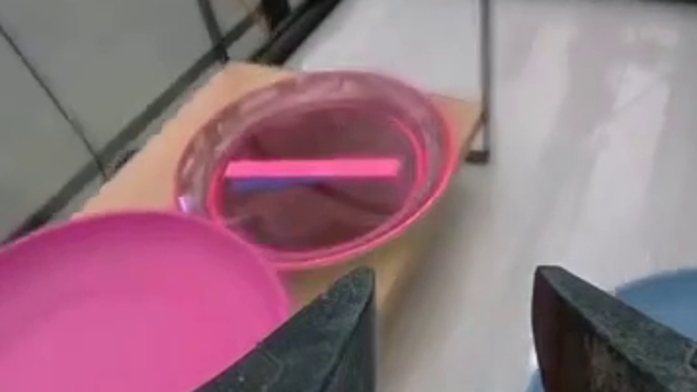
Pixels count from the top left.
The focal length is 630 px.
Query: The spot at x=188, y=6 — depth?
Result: Roughly 246.2 cm
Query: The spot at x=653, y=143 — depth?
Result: Roughly 40.3 cm
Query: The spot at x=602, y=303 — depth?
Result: Roughly 8.7 cm
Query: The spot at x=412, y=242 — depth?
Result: Roughly 32.3 cm
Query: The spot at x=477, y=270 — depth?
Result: Roughly 35.9 cm
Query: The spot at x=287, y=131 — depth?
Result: Roughly 38.6 cm
